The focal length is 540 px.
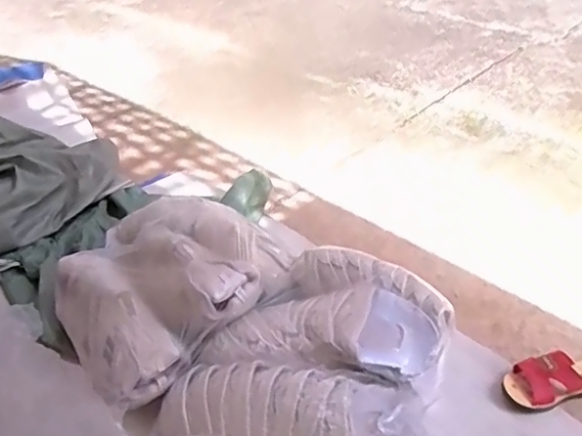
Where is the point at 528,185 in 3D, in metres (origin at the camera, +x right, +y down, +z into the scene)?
(0.710, -0.098, 1.654)

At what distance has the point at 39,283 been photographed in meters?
1.130

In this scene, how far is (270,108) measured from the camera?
2020 millimetres

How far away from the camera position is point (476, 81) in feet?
7.427

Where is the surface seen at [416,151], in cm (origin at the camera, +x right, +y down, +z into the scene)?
(40.7, -21.8, 178.8)

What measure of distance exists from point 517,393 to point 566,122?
130.4 centimetres

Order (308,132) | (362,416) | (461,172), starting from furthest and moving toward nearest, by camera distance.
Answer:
1. (308,132)
2. (461,172)
3. (362,416)

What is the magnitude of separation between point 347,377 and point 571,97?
1.797 m

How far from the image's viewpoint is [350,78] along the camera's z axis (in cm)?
220.4

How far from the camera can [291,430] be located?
82.6 centimetres

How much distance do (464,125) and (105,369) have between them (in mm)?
1487

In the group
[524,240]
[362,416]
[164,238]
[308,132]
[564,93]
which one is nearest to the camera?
[362,416]

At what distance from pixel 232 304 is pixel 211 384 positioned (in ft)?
0.468

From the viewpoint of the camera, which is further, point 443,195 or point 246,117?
point 246,117

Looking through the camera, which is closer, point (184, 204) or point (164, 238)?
point (164, 238)

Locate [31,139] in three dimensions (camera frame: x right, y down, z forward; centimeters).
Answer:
(-73.5, -22.3, 151.5)

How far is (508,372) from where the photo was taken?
3.445 feet

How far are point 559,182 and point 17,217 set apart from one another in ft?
4.962

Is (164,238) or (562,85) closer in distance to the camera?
(164,238)

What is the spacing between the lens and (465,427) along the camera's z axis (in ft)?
3.216

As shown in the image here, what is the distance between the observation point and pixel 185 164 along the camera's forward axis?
1.603 m

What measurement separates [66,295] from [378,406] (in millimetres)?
595

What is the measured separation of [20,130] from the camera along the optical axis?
1.489 metres
